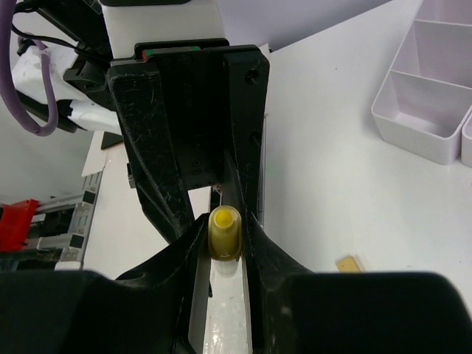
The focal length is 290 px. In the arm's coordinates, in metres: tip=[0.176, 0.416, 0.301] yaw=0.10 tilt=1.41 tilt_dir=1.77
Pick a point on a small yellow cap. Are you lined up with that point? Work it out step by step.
Small yellow cap: pixel (223, 217)
Spot straight below the gripper: (348, 288)
Gap right in the image ≈ 0.015 m (measured parallel to the ground, though from here the point appears left of the landing spot)
Gap up in the image ≈ -0.013 m (measured parallel to the ground, though from here the point appears above the landing spot)
Image right, in the arm's axes = (cos(yaw), sin(yaw)) = (cos(0.10), sin(0.10)) = (0.995, 0.100)
Image up, in the arm's axes = (-sin(yaw), cos(yaw)) = (-0.100, 0.995)
Move = gap right * image right + gap up * image up = 0.015 * (0.995, 0.100) + (-0.013) * (-0.100, 0.995) = (0.016, -0.011) m
New position = tip + move = (0.176, 0.416) + (0.016, -0.011) = (0.192, 0.405) m
Distance to move = sqrt(0.016^2 + (-0.011)^2) = 0.019 m
Lined up (within 0.02 m)? 0.019 < 0.02, so yes
